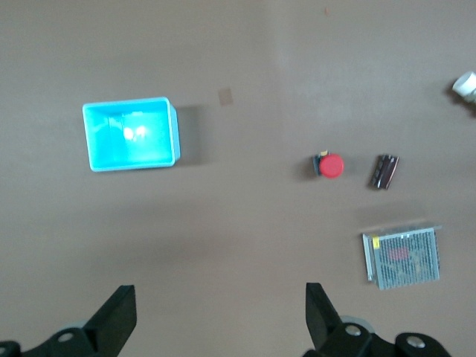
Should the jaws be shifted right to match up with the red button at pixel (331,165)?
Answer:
Yep.
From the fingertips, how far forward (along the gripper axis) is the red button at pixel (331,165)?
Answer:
Around 0.300 metres.
